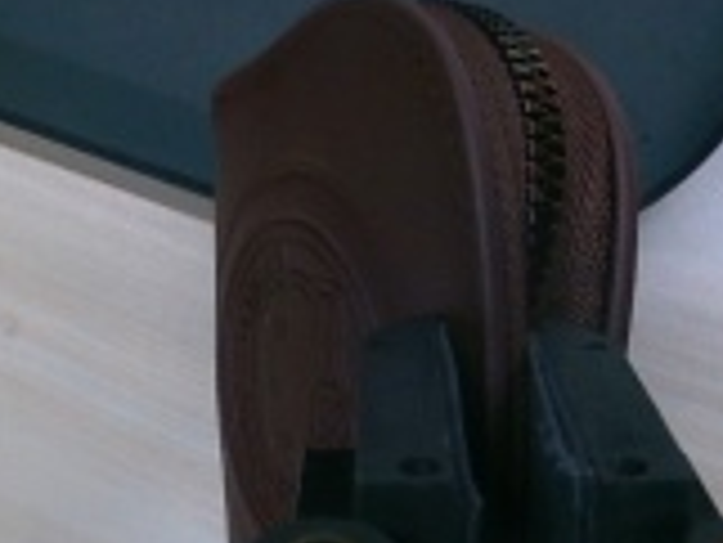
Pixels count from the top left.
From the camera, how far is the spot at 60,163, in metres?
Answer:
about 0.254 m
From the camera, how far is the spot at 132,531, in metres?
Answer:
about 0.251 m
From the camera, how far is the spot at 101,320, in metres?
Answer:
about 0.252 m
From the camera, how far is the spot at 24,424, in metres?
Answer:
about 0.256 m
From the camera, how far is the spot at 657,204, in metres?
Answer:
about 0.229 m
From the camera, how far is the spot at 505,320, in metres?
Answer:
about 0.100 m
